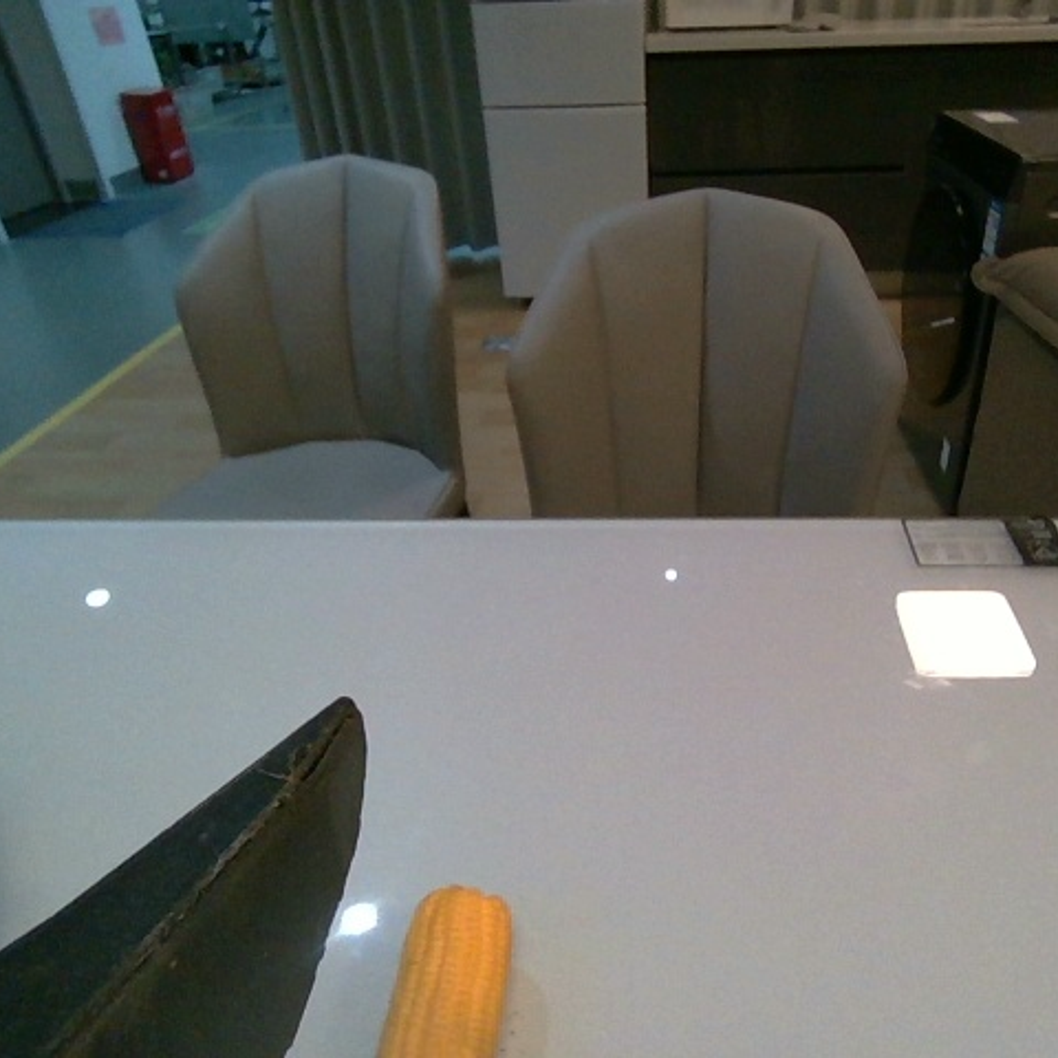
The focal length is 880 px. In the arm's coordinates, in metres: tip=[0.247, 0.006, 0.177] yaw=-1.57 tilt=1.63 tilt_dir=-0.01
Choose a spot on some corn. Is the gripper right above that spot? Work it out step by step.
Corn: at (448, 968)
Spot straight below the gripper: below the picture
Error right in the picture ≈ -0.106 m
Error up in the picture ≈ 0.180 m
Picture right, in the arm's axes = (cos(yaw), sin(yaw)) = (cos(-1.57), sin(-1.57)) = (0.001, -1.000)
Picture up, in the arm's axes = (-sin(yaw), cos(yaw)) = (1.000, 0.001)
Move = error right · picture right + error up · picture up = -0.106 · (0.001, -1.000) + 0.180 · (1.000, 0.001) = (0.180, 0.106) m
Target = tip + move = (0.247, 0.006) + (0.180, 0.106) = (0.427, 0.112) m
Distance to move = √(0.180² + 0.106²) = 0.209 m
Lined up (within 0.02 m)? 0.209 ≥ 0.02, so no
